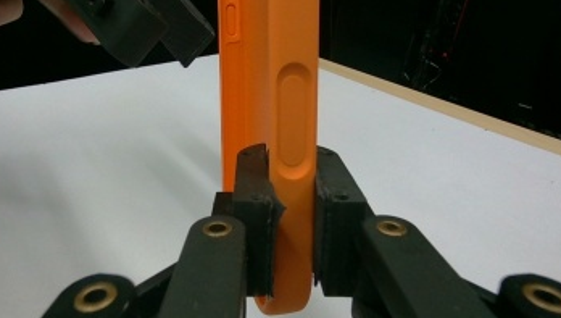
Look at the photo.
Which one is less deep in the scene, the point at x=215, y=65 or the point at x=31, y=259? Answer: The point at x=31, y=259
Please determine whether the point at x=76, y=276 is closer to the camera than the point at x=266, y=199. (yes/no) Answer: No
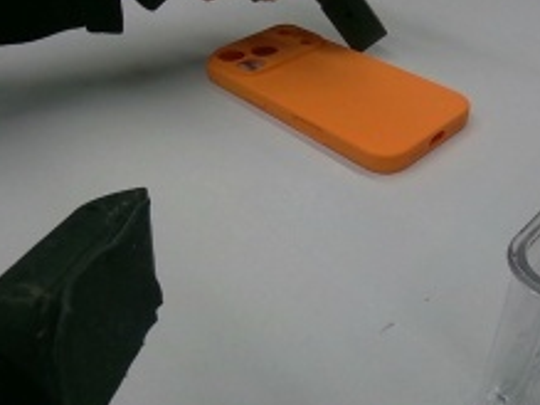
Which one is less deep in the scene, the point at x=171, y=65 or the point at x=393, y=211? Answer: The point at x=393, y=211
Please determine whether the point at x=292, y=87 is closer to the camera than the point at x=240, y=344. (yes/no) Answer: No
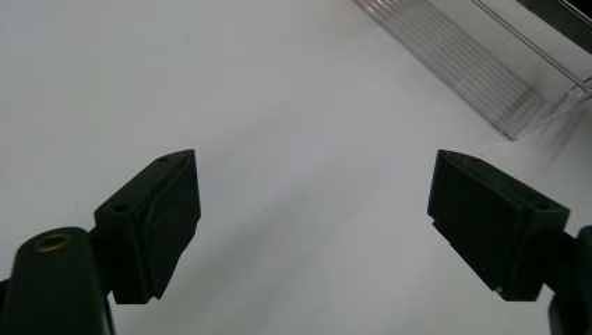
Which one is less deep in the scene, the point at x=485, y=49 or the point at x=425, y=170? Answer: The point at x=425, y=170
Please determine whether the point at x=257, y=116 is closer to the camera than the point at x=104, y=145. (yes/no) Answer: No
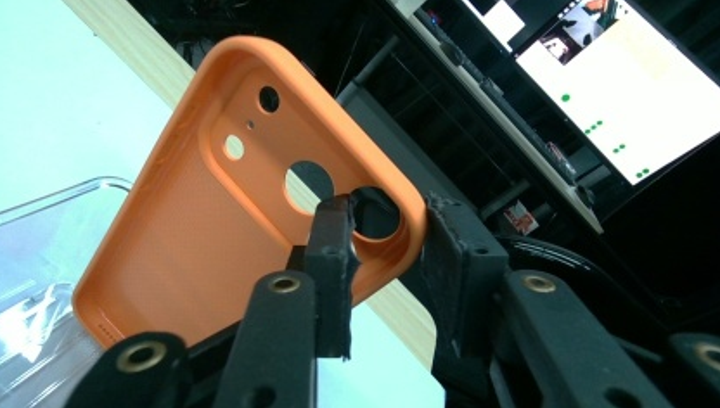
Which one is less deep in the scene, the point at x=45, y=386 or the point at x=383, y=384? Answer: The point at x=45, y=386
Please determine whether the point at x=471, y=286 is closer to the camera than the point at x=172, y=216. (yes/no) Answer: Yes
